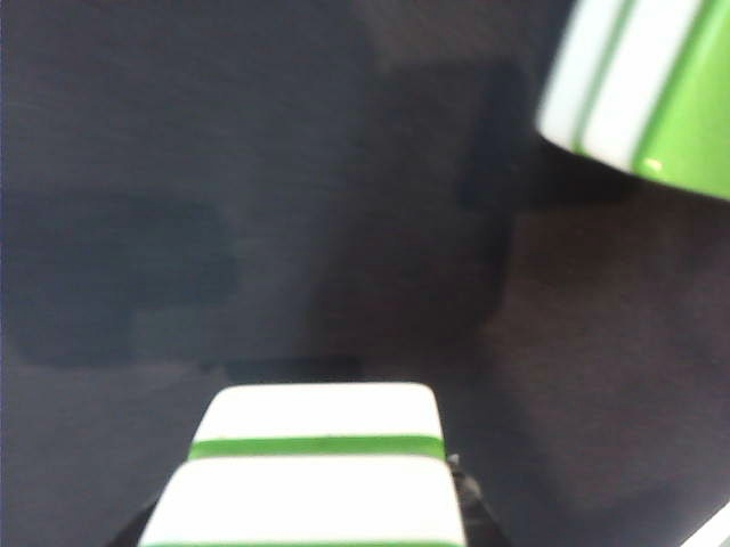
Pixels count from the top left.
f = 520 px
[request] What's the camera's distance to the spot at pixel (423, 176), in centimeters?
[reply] Around 12.0 cm.
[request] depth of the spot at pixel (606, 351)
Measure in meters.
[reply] Close to 0.149 m.
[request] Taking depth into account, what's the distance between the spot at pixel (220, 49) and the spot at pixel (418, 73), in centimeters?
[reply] Approximately 4.1 cm.
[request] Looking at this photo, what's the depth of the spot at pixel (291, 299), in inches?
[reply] It's about 5.1 in away.
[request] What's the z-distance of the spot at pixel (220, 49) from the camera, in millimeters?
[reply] That's 104 mm.
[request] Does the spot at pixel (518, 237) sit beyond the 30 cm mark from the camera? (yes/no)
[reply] no
